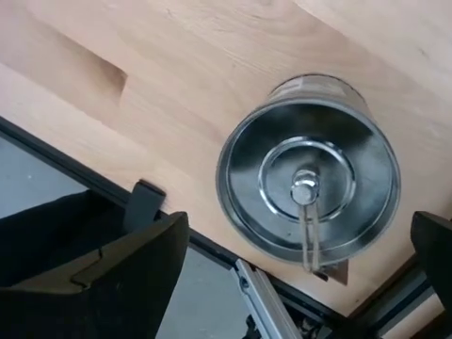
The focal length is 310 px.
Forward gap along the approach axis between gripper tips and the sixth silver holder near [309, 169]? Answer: 1.6 cm
